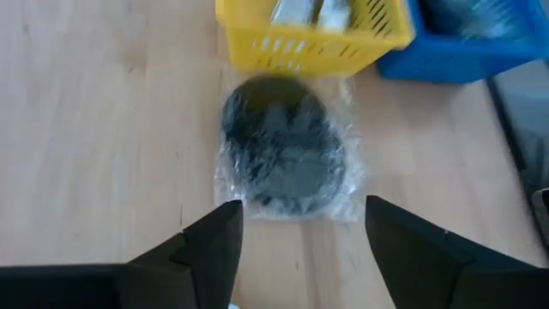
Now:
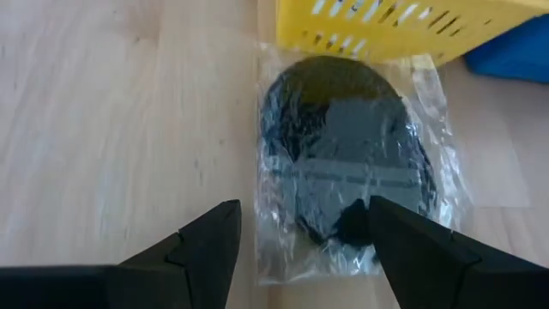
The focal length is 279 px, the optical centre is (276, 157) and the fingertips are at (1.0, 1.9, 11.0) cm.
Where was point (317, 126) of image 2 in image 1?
[259, 126]
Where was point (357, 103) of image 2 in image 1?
[289, 110]
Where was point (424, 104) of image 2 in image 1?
[337, 106]
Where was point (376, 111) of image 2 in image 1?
[302, 114]
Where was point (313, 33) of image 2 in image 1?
[257, 59]
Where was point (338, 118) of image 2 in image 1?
[276, 120]
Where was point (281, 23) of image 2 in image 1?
[232, 54]
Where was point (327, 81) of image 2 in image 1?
[268, 95]
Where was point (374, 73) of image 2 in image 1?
[302, 86]
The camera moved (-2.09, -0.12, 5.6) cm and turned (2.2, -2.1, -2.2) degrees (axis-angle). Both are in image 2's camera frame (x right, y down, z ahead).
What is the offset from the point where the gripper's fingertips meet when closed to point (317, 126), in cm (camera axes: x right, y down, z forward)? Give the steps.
Match in image 1: (259, 126)
Lens distortion: small
With the camera's turn undone = (259, 126) rotated by (-2.2, 2.1, 2.2) degrees = (270, 136)
Disparity in x = 270 - 317 = -47 px
Pixels from centre = 270 - 276 = -6 px
Depth = (focal length × move right - pixels from centre × move ahead) / disparity = (279 × (-2.09) - (-6) × 5.6) / (-47) = (-583.11 - (-33.6)) / (-47) = -549.51 / (-47) = 11.7 cm
Right of the camera = (x - centre x) × depth / focal length = (317 - 276) × 11.7 / 279 = 1.7 cm
Down from the camera = (y - centre y) × depth / focal length = (126 - 157) × 11.7 / 279 = -1.3 cm
From the fingertips = (right, down, depth) - fingertips = (1.7, -1.3, 11.7) - (1.0, 1.9, 11.0) = (0.7, -3.2, 0.7) cm
Between the fingers? no
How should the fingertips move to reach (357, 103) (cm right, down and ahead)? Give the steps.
Match in image 1: (289, 110)
Lens distortion: small
With the camera's turn undone = (289, 110) rotated by (-2.2, 2.1, 2.2) degrees = (301, 122)
Disparity in x = 301 - 357 = -56 px
Pixels from centre = 301 - 276 = 25 px
Depth = (focal length × move right - pixels from centre × move ahead) / disparity = (279 × (-2.09) - 25 × 5.6) / (-56) = (-583.11 - 140) / (-56) = -723.11 / (-56) = 12.9 cm
Right of the camera = (x - centre x) × depth / focal length = (357 - 276) × 12.9 / 279 = 3.7 cm
Down from the camera = (y - centre y) × depth / focal length = (103 - 157) × 12.9 / 279 = -2.5 cm
From the fingertips = (right, down, depth) - fingertips = (3.7, -2.5, 12.9) - (1.0, 1.9, 11.0) = (2.7, -4.4, 1.9) cm
Between the fingers? no
